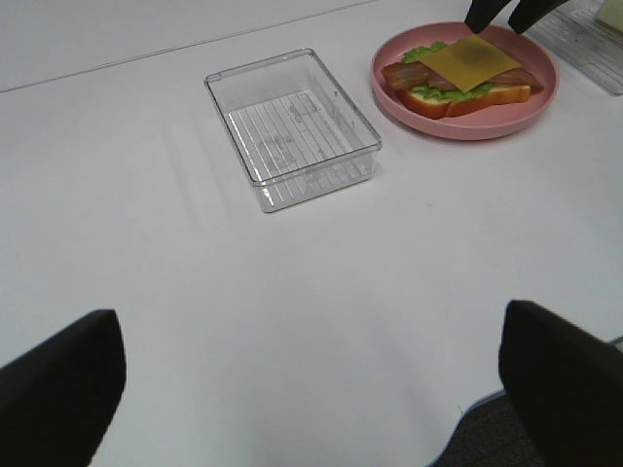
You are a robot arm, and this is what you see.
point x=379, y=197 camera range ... 47.9cm.
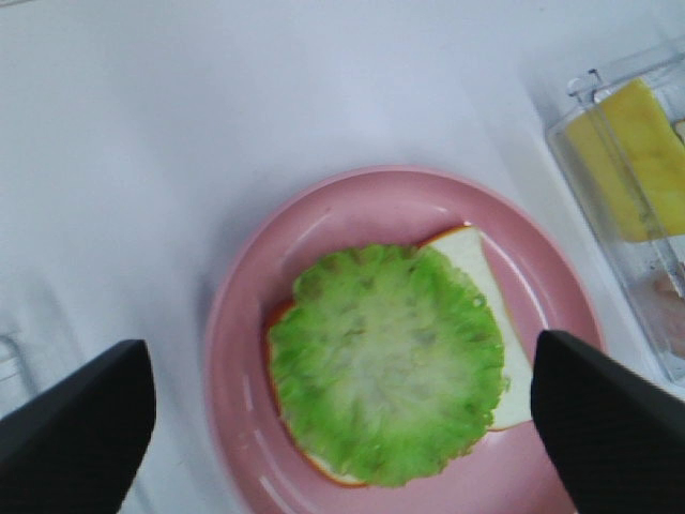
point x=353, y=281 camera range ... 25.6cm.
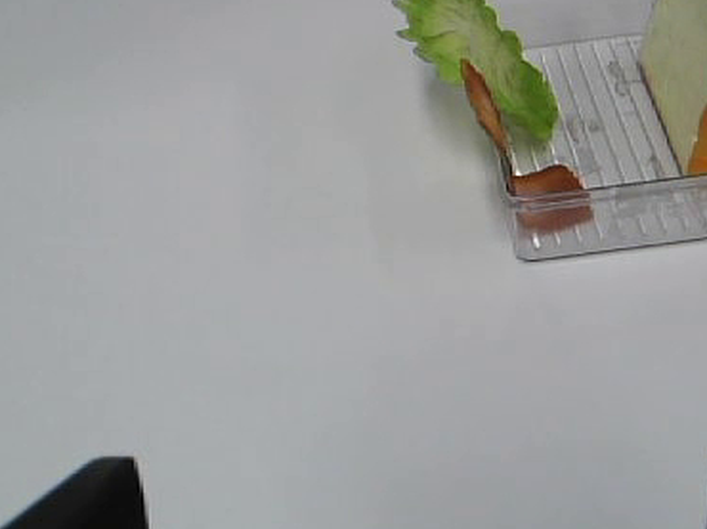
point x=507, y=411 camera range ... 41.3cm.
